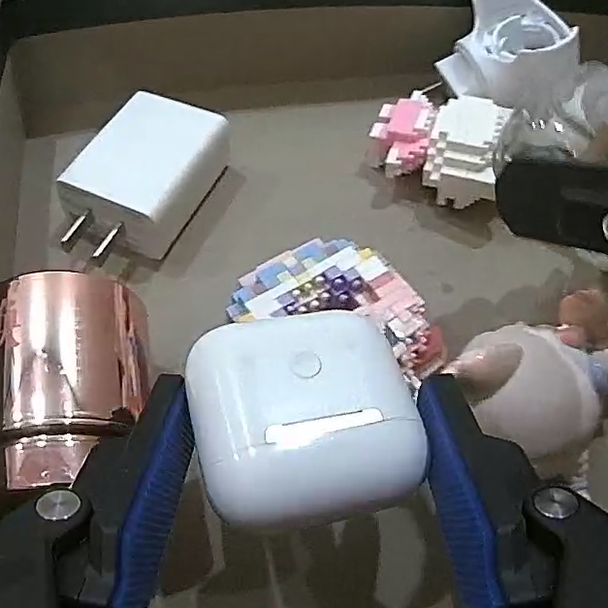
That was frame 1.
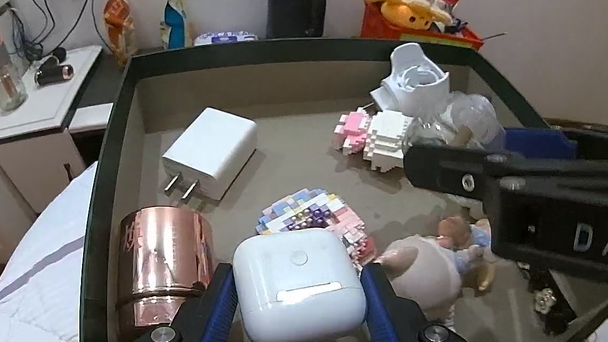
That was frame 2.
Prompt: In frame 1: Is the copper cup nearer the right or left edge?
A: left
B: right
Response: A

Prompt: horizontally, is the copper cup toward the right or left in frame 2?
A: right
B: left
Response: B

